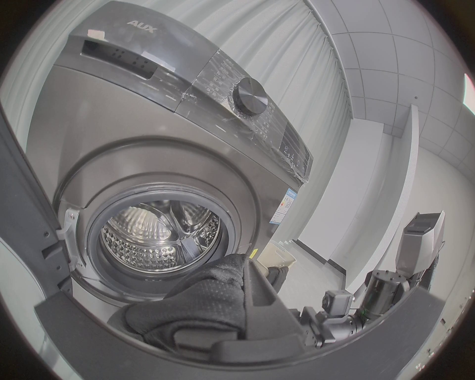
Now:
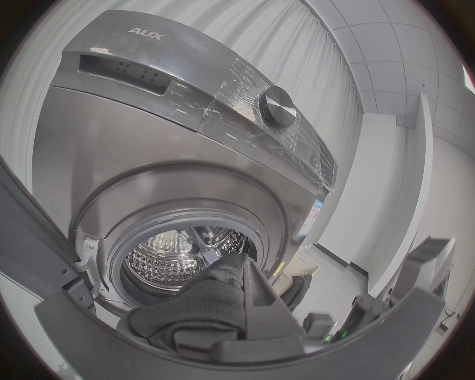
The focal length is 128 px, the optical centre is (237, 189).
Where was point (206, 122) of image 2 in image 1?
[184, 104]
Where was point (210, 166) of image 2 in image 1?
[185, 143]
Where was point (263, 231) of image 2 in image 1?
[235, 213]
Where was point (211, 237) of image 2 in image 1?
[189, 225]
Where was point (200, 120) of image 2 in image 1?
[178, 102]
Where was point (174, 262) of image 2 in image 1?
[153, 248]
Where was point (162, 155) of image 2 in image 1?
[143, 130]
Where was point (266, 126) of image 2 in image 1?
[238, 112]
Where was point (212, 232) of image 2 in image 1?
[191, 220]
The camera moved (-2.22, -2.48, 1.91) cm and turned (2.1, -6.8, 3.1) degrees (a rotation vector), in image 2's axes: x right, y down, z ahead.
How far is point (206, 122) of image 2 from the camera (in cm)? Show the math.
Same point in image 1: (184, 104)
Lens distortion: too large to triangulate
Estimated depth: about 12.8 cm
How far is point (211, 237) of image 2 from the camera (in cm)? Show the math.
Same point in image 1: (189, 225)
Lens distortion: small
With the camera's turn undone = (189, 225) rotated by (-2.1, 6.8, -3.1) degrees = (207, 231)
Parallax in y = 231 - 237 = -6 px, too small to triangulate
Estimated depth: about 56.5 cm
